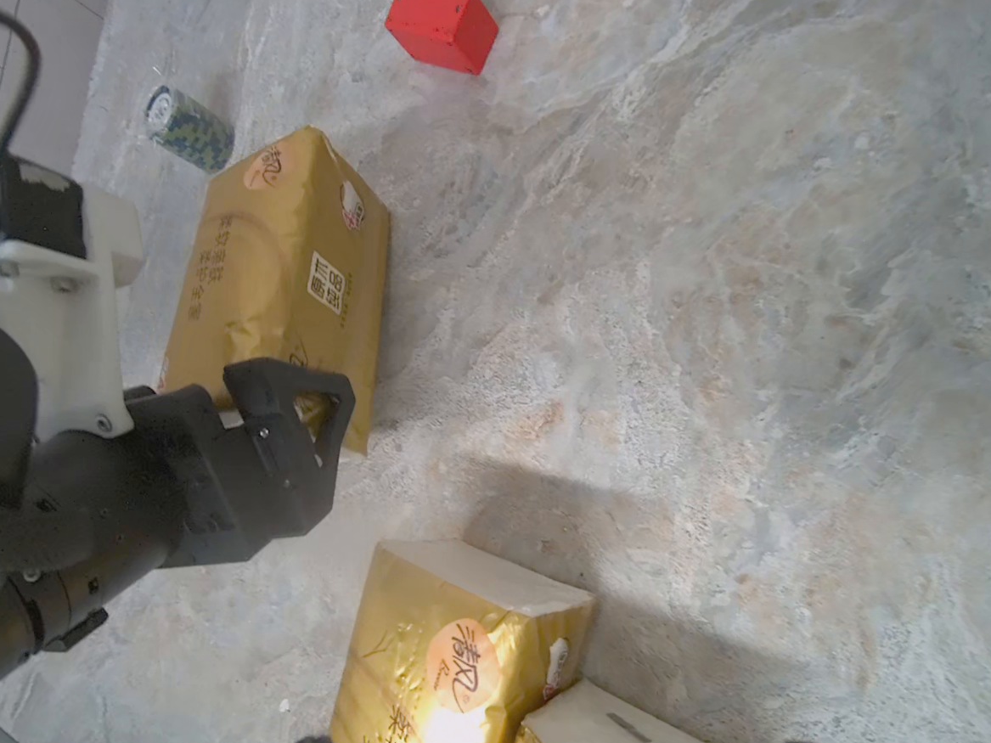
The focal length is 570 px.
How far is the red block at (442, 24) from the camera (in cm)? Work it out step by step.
Physical size ~ 6.5 cm
Opposite edges: (390, 9), (494, 39)
Size in the image = sqrt((494 - 390)**2 + (39 - 9)**2) = 108 px
Depth = focal length * physical size / size in the image = 570 * 6.5 / 108 = 34.3 cm
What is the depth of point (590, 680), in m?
0.269
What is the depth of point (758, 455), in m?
0.246
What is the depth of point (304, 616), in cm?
35.6
